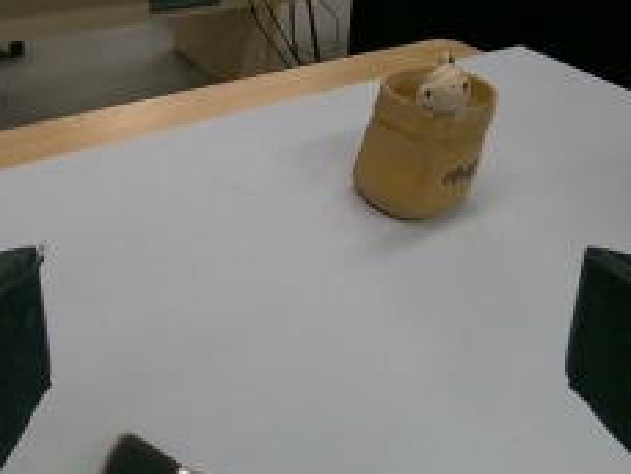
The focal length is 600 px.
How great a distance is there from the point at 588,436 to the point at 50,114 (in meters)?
1.72

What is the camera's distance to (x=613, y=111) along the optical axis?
59.6cm

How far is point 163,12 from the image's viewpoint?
1512 mm

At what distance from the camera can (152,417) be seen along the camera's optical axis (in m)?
0.26

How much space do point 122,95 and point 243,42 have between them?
41.7 cm

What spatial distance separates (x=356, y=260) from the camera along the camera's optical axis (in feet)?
1.19

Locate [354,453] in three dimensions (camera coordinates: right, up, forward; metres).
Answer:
(0.016, -0.092, 0.258)

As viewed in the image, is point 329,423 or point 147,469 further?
point 329,423

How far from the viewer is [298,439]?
258mm

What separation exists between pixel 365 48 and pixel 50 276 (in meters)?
1.39

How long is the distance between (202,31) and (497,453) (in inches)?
75.07

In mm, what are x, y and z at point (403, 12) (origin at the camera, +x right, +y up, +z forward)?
(198, 517, 1403)

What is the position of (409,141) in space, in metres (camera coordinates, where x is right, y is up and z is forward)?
(0.056, 0.058, 0.373)

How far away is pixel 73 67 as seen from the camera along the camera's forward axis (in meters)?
1.94

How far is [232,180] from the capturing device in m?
0.42

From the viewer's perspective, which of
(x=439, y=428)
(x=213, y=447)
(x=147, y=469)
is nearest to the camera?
(x=147, y=469)

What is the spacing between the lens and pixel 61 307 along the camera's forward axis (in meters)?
0.30

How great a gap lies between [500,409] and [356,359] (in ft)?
0.23

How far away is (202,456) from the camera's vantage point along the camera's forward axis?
0.800 ft

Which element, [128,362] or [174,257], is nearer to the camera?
[128,362]

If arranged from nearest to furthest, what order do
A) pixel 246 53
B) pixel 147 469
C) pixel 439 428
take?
1. pixel 147 469
2. pixel 439 428
3. pixel 246 53

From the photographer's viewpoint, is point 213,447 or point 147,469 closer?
point 147,469
